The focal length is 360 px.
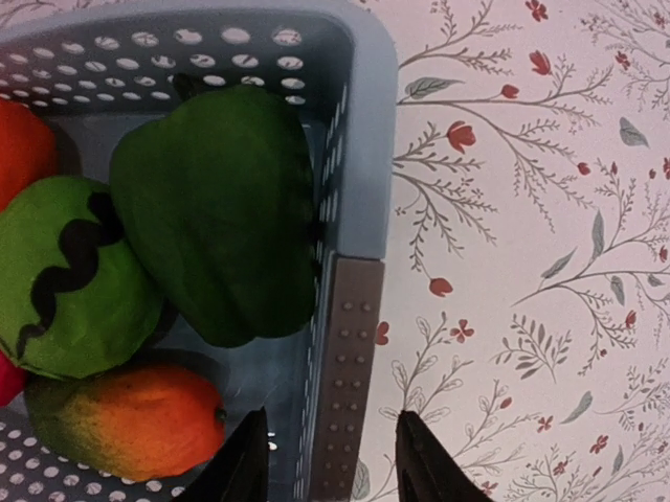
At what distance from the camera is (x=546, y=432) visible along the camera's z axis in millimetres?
173

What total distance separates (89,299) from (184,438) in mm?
63

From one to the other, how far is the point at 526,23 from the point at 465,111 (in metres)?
0.078

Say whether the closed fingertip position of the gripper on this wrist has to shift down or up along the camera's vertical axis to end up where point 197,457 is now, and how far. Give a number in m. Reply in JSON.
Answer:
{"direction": "down", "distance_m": 0.033}

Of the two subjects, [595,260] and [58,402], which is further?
[595,260]

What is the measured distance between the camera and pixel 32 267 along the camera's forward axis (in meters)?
0.081

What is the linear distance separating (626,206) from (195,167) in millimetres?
231

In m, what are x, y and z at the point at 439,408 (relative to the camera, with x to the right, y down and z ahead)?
(0.057, 0.085, 0.169)

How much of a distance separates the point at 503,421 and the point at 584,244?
11.1cm

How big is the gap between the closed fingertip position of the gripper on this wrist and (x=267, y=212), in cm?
6.4

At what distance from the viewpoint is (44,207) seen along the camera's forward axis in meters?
0.088

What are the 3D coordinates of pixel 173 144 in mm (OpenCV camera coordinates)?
(-44, -28, 90)

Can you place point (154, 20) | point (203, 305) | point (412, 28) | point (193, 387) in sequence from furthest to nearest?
point (412, 28), point (193, 387), point (203, 305), point (154, 20)

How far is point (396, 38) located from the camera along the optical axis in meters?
0.158

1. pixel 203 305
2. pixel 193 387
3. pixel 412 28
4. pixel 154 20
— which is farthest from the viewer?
pixel 412 28

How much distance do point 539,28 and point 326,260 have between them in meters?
0.193

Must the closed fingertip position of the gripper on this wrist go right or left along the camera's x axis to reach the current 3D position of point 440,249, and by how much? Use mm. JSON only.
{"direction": "right", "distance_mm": 51}

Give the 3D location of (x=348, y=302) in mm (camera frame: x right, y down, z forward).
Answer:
(4, 13, 79)

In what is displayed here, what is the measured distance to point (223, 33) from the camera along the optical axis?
8.6 cm

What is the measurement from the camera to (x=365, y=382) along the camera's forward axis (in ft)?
0.264

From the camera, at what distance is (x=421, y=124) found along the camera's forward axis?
161 millimetres

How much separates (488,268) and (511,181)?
0.150ft

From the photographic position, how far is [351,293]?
0.079m

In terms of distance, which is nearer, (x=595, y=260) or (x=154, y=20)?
(x=154, y=20)

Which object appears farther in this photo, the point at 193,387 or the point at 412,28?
the point at 412,28

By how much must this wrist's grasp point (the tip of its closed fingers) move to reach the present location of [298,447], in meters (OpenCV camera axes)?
(-0.017, 0.053, 0.072)

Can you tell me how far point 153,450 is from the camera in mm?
110
